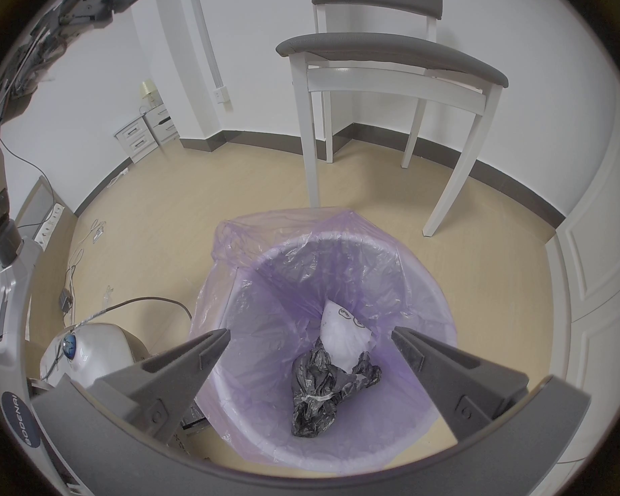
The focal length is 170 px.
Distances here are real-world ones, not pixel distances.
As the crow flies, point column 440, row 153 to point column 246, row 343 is 96.7 centimetres.
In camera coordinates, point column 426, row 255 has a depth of 42.2 centimetres.
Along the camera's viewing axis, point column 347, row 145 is 79.3 centimetres out.
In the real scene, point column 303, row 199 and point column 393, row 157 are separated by 49.8 centimetres, point to point.
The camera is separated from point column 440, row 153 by 61.8 centimetres.
